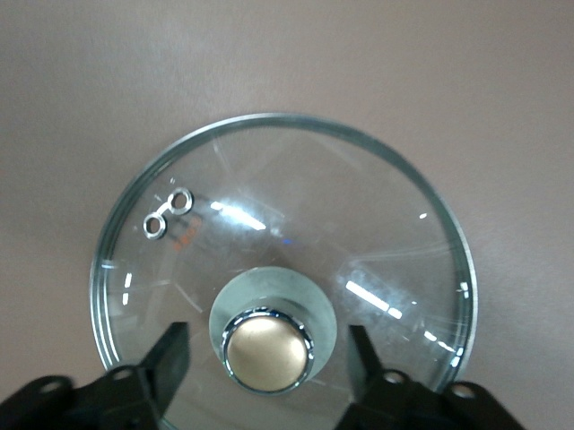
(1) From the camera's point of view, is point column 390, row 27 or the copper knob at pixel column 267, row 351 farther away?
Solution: Point column 390, row 27 lies farther out.
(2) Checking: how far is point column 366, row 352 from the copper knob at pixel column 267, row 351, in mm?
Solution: Close to 53 millimeters.
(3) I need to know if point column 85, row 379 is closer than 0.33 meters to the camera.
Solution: Yes.
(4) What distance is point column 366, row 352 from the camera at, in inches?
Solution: Around 5.1 inches.
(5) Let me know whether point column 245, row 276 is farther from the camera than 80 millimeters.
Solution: Yes.
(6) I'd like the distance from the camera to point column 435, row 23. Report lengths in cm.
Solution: The depth is 19.9 centimeters.
